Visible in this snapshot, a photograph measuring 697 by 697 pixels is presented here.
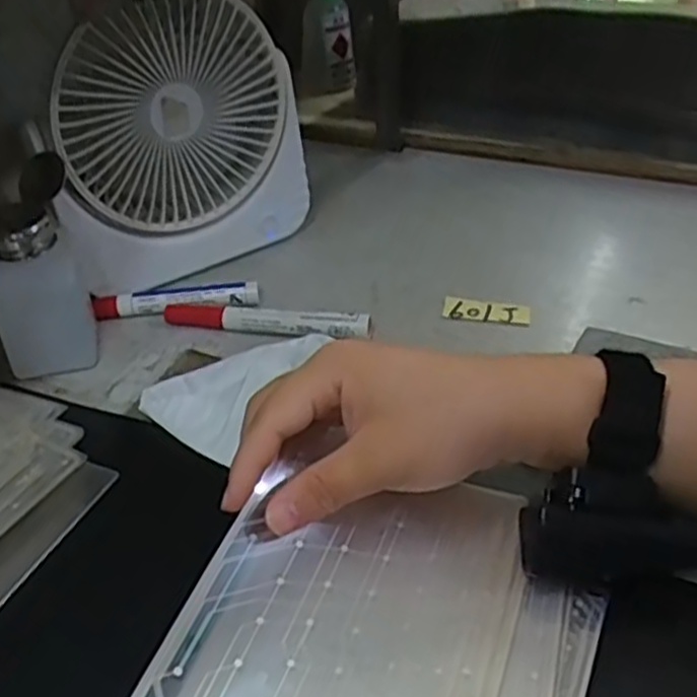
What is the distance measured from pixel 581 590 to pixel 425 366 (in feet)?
0.39

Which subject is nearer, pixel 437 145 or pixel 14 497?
pixel 14 497

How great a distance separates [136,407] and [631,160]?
51.8cm

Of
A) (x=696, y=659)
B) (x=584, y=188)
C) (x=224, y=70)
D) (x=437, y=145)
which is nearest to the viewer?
(x=696, y=659)

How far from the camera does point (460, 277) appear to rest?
571 millimetres

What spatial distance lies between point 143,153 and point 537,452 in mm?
337

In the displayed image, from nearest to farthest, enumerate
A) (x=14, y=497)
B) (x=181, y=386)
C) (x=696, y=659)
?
(x=696, y=659), (x=14, y=497), (x=181, y=386)

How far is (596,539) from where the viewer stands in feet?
1.10

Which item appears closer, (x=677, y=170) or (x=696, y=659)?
(x=696, y=659)

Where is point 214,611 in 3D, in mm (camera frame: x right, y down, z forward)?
(-55, 108, 323)

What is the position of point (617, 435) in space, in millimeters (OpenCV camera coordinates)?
(112, 36, 334)

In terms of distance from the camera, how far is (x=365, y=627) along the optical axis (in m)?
0.33

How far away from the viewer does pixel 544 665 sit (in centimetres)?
31.9

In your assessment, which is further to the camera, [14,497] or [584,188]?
[584,188]

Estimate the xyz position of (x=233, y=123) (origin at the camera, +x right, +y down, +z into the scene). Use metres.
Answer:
(-0.083, -0.162, 0.553)

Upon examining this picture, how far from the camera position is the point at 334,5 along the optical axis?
857 mm

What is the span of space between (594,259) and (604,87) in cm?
19.2

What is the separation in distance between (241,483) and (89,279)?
26.3cm

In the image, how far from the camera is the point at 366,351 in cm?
34.9

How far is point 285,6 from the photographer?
0.91 metres

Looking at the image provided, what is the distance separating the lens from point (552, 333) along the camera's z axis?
0.51m

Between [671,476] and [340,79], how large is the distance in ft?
2.25

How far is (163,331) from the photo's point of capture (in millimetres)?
534
